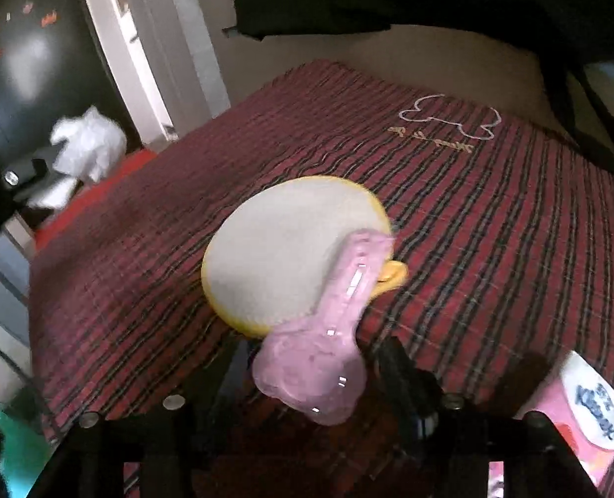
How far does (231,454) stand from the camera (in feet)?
0.36

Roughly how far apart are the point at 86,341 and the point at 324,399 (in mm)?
178

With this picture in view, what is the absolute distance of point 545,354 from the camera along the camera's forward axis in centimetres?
10.9

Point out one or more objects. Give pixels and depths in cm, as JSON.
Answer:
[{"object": "striped cover", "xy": [512, 226], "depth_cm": 16.7}, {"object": "pink wrapper", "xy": [324, 339], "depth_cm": 11.3}]

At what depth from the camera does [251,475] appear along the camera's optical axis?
0.337 feet

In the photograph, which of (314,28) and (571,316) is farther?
(314,28)

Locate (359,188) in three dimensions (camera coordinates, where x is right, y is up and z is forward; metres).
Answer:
(0.030, 0.035, 0.171)

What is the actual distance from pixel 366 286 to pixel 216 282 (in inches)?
3.13

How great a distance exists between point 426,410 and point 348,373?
0.126 ft

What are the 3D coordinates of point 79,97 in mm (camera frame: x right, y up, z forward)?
(-1465, 1003, 1376)

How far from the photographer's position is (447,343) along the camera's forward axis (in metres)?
0.13

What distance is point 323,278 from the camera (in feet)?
0.46

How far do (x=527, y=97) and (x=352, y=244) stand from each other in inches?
12.21

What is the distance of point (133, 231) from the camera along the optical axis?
0.24m

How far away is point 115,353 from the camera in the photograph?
158mm

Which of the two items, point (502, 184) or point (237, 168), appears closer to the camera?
point (502, 184)

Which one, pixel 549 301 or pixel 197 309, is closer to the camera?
pixel 549 301

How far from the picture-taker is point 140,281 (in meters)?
0.20
